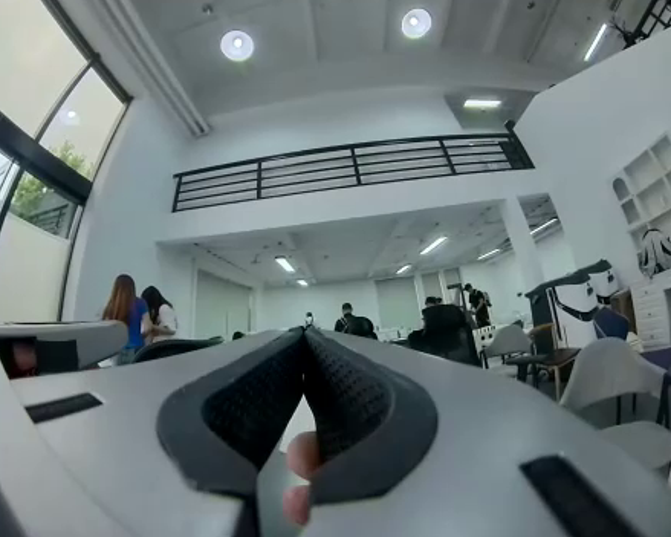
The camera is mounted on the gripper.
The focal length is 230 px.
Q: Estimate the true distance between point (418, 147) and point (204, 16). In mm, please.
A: 4359 millimetres or so.
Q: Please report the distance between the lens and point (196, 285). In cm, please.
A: Somewhere near 385.3 centimetres.
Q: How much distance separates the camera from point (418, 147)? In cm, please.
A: It's roughly 329.0 centimetres from the lens.
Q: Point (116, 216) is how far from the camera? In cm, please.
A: Close to 205.2 centimetres.
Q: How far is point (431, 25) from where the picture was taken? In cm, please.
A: Maybe 294.4 centimetres.
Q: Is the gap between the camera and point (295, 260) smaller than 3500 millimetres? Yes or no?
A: No
